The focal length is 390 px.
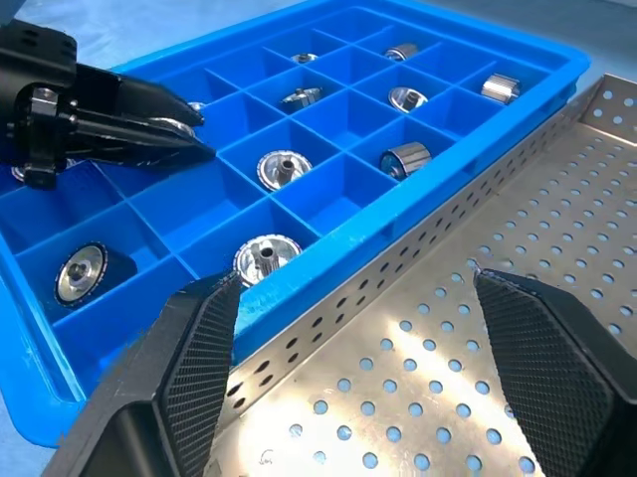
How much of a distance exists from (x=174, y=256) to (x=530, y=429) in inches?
6.19

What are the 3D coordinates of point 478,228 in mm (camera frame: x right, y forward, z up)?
(111, 258, 7)

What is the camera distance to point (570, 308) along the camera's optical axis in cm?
7.4

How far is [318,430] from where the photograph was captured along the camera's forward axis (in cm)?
17.8

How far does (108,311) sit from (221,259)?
0.06m

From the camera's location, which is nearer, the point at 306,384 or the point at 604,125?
the point at 306,384

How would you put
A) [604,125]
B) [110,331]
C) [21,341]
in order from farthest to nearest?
[604,125] → [110,331] → [21,341]

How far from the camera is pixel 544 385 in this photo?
73mm

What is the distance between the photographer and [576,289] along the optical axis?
22.7 cm

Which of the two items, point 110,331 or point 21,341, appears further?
point 110,331

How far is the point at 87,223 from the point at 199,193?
65mm

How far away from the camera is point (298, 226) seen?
0.21 meters

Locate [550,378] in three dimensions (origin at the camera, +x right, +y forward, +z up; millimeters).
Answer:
(44, 71, -26)

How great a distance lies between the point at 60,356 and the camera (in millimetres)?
147

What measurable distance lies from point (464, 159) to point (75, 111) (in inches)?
7.80

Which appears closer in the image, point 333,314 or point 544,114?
point 333,314

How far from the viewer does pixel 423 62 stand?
334 millimetres

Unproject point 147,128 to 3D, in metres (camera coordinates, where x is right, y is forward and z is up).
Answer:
(-0.086, 0.208, 0.058)

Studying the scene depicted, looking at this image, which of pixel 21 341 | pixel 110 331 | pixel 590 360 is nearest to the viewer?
pixel 590 360

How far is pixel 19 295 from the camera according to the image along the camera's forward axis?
165 millimetres

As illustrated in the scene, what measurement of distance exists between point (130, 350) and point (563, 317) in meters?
0.08

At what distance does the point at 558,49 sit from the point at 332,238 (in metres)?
0.25

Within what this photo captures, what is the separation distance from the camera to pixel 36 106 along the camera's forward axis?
0.567 feet
